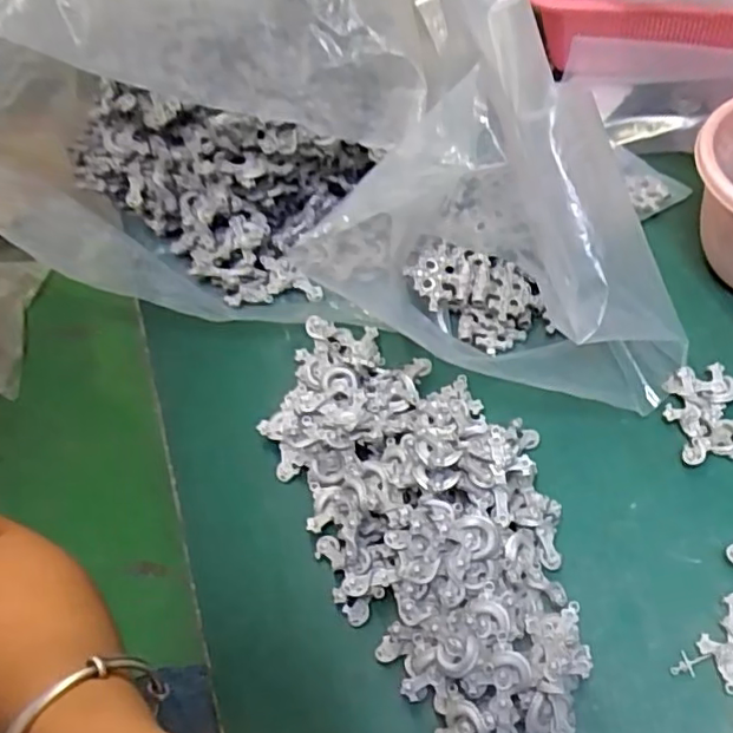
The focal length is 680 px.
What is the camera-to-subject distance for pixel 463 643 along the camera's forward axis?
0.973ft

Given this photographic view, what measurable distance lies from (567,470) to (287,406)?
6.83 inches

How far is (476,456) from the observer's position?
0.350 metres

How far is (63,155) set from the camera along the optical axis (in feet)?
1.955

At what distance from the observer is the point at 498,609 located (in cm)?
30.3

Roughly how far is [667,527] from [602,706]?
107mm

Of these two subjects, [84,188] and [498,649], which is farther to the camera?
[84,188]

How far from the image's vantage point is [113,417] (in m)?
1.453

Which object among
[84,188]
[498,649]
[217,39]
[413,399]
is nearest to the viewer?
[498,649]

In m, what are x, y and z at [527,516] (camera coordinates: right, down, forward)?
(0.089, 0.084, 0.356)

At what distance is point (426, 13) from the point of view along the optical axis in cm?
65.9

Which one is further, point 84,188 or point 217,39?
point 84,188

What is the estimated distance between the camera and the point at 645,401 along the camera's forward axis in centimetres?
39.5

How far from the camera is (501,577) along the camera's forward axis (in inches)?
12.76

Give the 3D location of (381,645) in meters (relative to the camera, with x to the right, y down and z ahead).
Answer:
(0.009, 0.143, 0.335)

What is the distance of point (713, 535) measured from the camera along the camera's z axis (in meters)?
0.348

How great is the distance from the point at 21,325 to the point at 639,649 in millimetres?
1602

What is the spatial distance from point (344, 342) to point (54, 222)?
20.0 centimetres

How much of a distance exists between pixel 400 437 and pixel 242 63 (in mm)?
297

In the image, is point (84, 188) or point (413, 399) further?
point (84, 188)

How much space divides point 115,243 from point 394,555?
296mm

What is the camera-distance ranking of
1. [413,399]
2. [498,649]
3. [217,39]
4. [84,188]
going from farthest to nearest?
[84,188] → [217,39] → [413,399] → [498,649]

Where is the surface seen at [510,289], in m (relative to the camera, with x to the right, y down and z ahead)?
(0.099, -0.048, 0.452)
